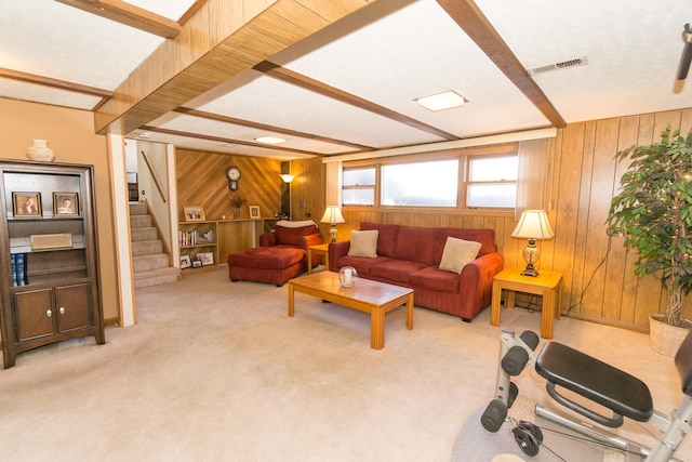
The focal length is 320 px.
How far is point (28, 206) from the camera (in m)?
2.646
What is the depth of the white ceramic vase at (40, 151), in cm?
262.3
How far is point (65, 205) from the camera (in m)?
2.805
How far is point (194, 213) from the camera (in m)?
5.695
